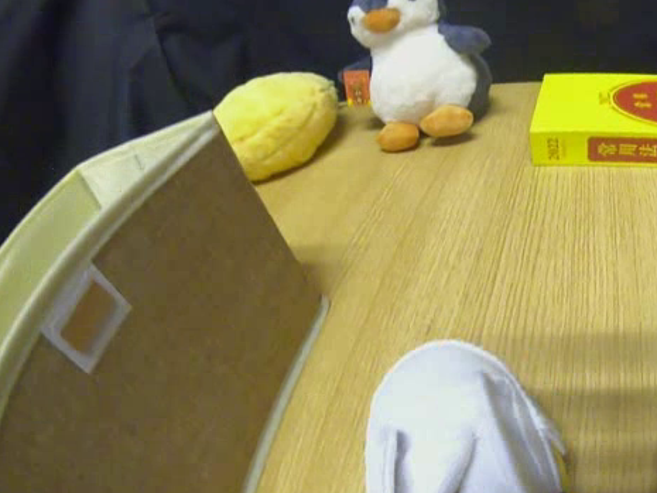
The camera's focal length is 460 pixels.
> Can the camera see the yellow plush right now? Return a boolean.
True
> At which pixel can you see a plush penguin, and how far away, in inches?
[417, 62], 17.6 inches
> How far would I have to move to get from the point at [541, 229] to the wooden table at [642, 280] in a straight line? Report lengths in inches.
3.6
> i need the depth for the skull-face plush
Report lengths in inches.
Can't see any skull-face plush.
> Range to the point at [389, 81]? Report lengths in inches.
18.4
